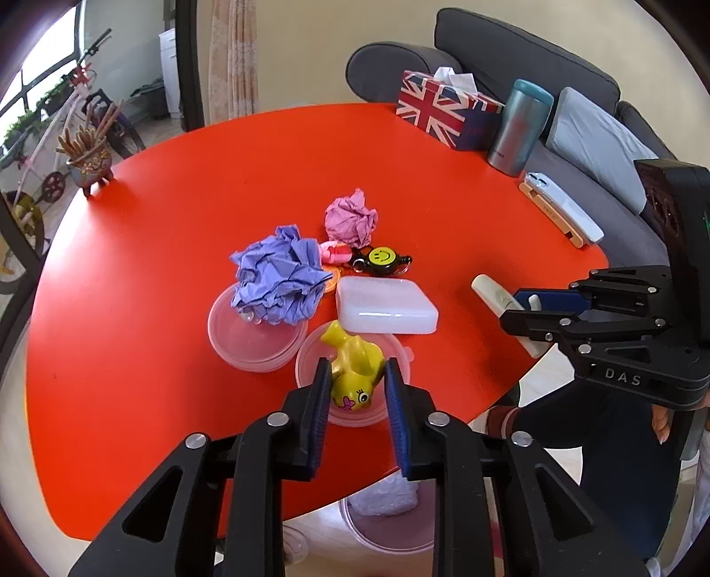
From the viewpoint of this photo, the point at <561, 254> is 10.3 inches away.
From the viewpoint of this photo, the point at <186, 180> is 10.0 inches away.
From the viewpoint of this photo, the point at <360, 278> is 7.1 inches away.
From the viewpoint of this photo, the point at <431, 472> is 2.5 inches away.
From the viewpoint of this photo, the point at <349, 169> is 11.3 inches away.
